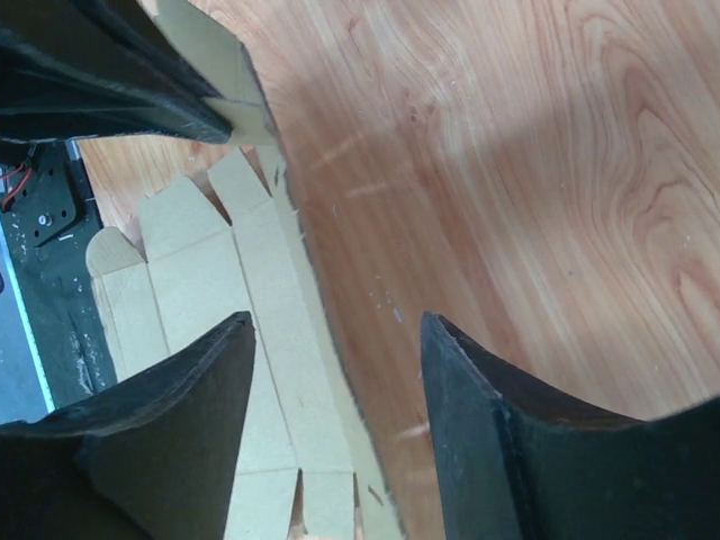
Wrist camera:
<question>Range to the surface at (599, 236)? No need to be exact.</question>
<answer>~10 in</answer>
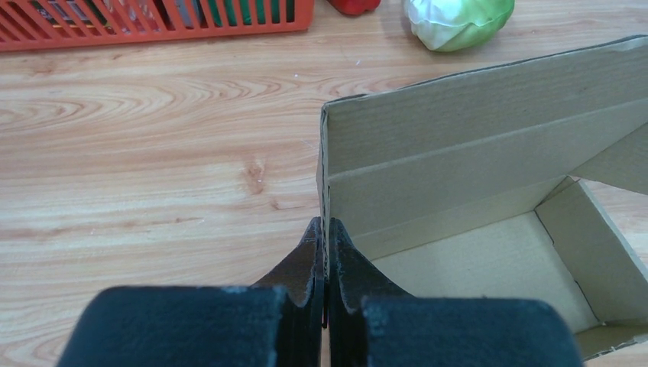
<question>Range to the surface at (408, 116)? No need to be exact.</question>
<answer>~4 in</answer>
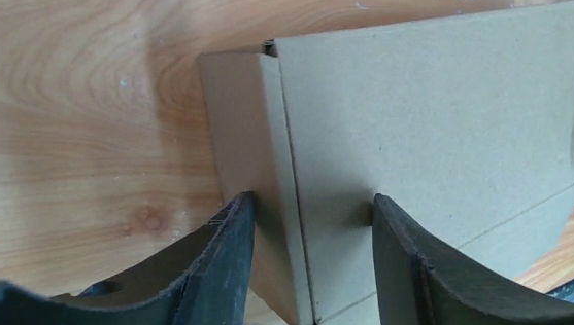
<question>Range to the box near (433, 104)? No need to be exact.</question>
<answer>~6 in</answer>
